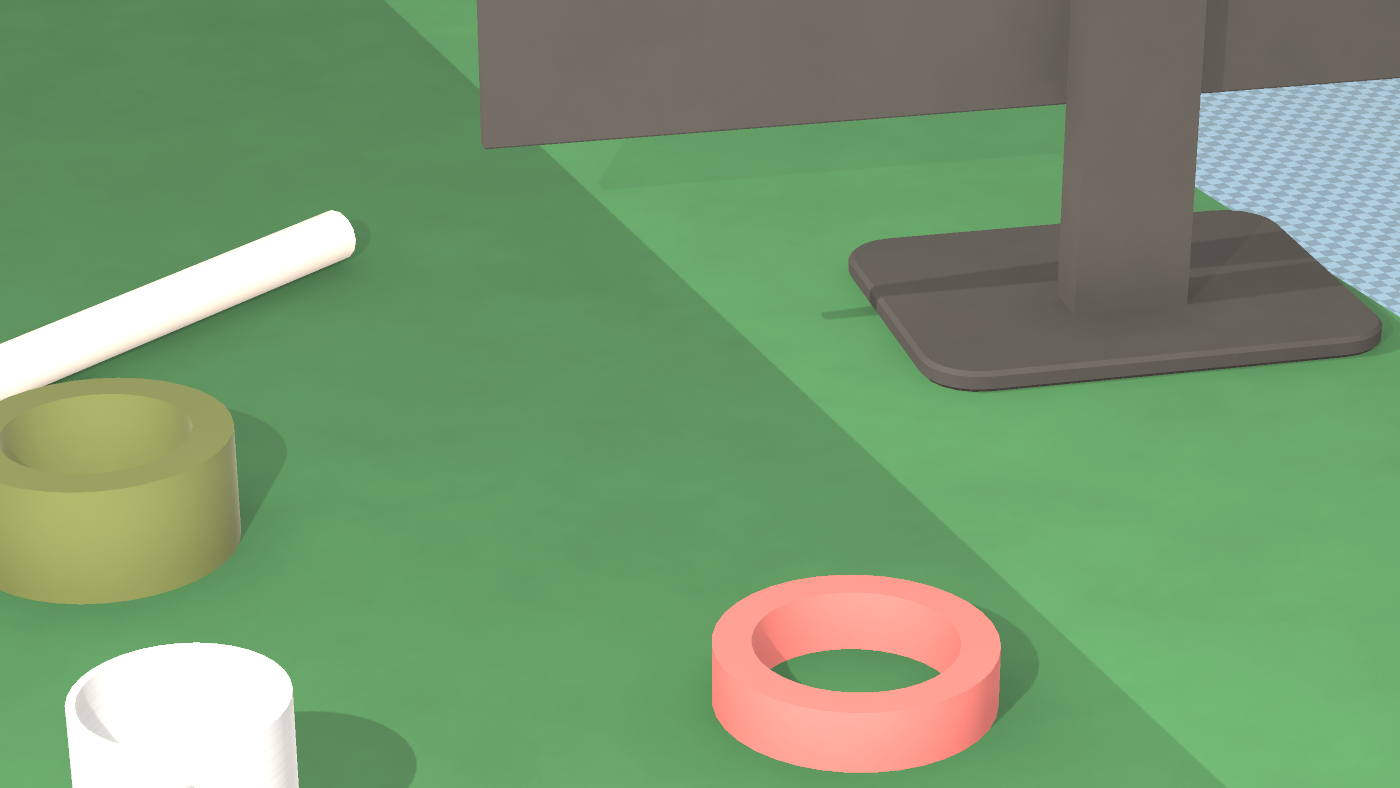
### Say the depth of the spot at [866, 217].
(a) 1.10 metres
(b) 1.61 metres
(b)

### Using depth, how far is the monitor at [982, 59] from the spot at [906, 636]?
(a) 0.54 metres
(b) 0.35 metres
(b)

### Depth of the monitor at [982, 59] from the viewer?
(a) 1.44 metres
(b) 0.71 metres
(a)

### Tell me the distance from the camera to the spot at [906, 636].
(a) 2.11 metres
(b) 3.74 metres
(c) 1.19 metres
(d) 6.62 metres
(c)

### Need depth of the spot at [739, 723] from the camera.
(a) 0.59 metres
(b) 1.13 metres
(b)

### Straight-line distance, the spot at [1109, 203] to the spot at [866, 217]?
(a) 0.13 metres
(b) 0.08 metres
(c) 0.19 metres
(c)

